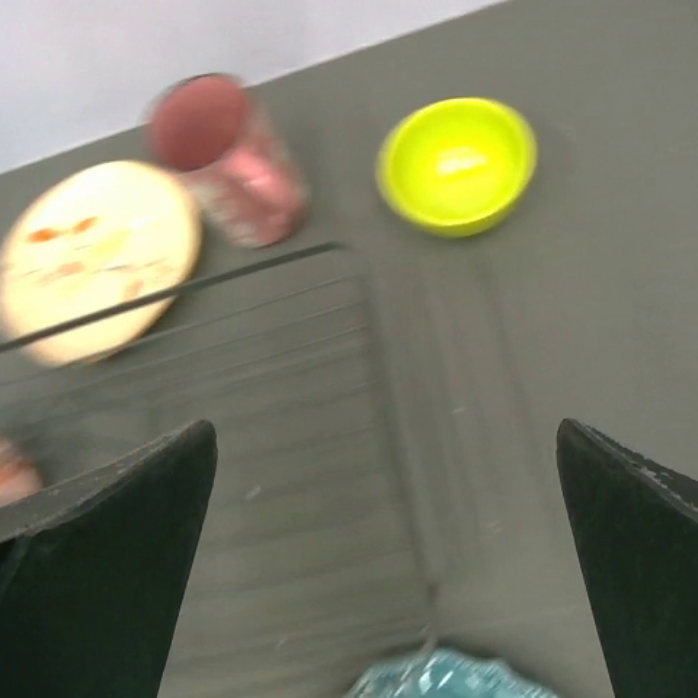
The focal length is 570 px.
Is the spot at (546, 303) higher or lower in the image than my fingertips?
higher
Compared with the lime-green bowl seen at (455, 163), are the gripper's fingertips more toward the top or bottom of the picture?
bottom
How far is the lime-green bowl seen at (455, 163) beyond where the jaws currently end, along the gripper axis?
33.2 centimeters
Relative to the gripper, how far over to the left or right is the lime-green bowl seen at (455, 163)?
5.0 centimeters right
